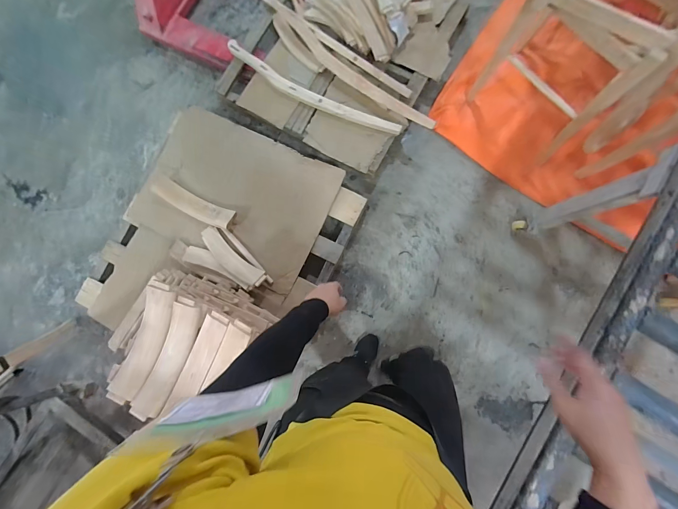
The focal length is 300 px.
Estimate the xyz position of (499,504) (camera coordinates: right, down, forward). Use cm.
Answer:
(34.4, 53.7, 64.7)

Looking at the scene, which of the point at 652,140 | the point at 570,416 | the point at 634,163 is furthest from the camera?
the point at 634,163

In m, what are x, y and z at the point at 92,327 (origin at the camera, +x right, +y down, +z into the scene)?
(-1.159, 0.341, 1.418)

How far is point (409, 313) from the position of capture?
1352 millimetres

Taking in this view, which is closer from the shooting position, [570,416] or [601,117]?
[570,416]

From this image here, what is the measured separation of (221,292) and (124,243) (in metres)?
0.59

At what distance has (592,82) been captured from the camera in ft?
4.82

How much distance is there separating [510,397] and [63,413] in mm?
1939

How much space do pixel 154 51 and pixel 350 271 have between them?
5.211ft

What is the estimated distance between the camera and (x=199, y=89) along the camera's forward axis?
1534 mm

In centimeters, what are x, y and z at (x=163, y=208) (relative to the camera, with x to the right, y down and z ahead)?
(-78.5, -20.7, 134.9)

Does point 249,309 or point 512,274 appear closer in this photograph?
point 249,309

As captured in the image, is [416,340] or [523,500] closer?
[523,500]

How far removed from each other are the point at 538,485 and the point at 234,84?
6.105 ft

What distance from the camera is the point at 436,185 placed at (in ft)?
4.78

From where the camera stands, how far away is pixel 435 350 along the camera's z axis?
4.304ft

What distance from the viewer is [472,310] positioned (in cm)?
130.8

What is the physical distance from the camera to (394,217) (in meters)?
1.44

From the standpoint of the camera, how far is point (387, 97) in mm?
1396

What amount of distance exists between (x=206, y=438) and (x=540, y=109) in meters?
1.90

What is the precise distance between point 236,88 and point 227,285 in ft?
3.28

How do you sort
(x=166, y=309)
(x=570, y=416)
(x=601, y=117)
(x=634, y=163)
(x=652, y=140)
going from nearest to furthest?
(x=570, y=416)
(x=166, y=309)
(x=652, y=140)
(x=601, y=117)
(x=634, y=163)

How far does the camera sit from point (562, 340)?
1.28 metres
